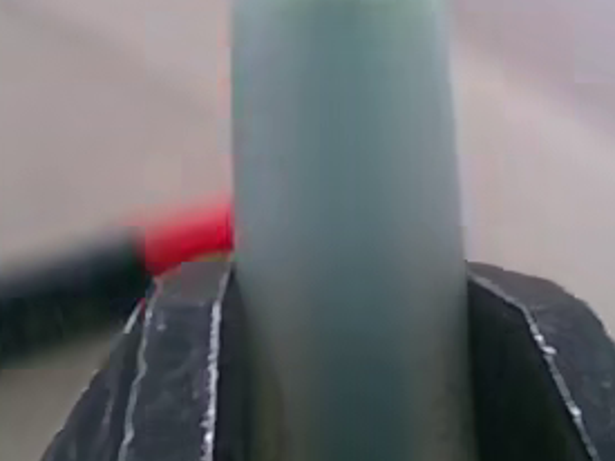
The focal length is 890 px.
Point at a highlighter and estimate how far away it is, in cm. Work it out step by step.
Location: (343, 305)
Endpoints: (250, 334), (466, 322)
Size in pixels = sqrt((466 - 250)^2 + (334 - 322)^2) = 216 px
True size: about 2.1 cm
Distance = focal length * true size / size in pixels = 890 * 2.1 / 216 = 8.7 cm
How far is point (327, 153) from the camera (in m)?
0.087
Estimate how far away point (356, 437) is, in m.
0.082
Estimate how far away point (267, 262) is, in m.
0.086
